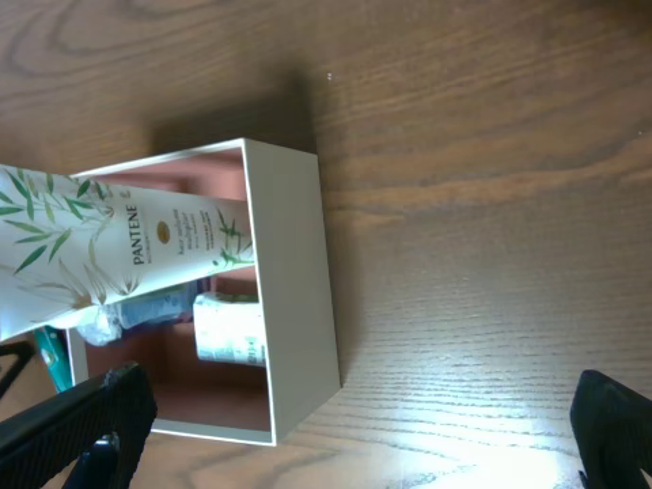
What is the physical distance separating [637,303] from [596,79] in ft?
0.457

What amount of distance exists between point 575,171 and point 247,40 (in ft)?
0.906

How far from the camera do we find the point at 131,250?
0.782 ft

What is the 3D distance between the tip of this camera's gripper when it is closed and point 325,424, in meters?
0.292

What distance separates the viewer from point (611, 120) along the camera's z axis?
25.4 centimetres

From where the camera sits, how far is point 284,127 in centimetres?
36.2

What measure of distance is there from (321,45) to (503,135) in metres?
0.157

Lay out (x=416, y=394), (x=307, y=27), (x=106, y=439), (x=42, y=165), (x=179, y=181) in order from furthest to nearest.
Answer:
(x=42, y=165)
(x=179, y=181)
(x=307, y=27)
(x=416, y=394)
(x=106, y=439)

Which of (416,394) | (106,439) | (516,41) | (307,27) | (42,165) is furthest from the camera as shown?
(42,165)

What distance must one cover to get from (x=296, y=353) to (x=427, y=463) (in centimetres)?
13.4

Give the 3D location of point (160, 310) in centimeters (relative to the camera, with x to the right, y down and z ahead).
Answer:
(-13.5, 5.4, 37.3)

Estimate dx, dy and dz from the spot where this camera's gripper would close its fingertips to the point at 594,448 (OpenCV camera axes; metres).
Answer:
(0.048, 0.007, -0.010)

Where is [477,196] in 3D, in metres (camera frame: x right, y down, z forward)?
(0.104, -0.033, 0.294)

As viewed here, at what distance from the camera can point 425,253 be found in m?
0.314

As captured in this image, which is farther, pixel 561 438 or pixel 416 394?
pixel 416 394

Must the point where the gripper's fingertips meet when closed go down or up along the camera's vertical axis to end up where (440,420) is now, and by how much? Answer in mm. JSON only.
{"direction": "down", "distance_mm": 95}

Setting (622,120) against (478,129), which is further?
(478,129)

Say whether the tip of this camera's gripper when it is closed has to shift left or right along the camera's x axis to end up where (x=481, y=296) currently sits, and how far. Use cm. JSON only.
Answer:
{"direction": "right", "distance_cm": 10.2}

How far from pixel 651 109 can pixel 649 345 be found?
0.142 meters

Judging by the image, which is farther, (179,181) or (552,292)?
(179,181)

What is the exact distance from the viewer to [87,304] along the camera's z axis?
22.1cm

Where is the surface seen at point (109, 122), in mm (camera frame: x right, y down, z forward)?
(-216, -122, 455)

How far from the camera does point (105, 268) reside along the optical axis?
0.746ft

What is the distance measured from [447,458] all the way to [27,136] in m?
0.546

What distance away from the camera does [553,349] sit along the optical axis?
0.279 meters

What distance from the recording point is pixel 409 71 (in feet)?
1.018

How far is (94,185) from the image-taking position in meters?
0.227
